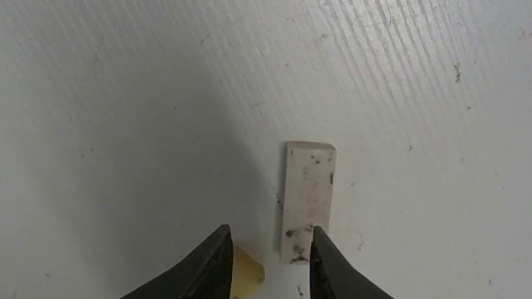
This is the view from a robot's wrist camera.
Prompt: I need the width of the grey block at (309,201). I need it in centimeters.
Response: roughly 2.2 centimeters

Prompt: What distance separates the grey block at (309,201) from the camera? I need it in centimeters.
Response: It's 20.4 centimeters away.

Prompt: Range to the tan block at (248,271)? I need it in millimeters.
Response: Roughly 215 millimeters.

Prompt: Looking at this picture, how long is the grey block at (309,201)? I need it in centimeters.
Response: I'd say 5.3 centimeters.

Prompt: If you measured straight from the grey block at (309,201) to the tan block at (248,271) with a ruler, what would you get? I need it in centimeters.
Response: Straight line: 4.3 centimeters.

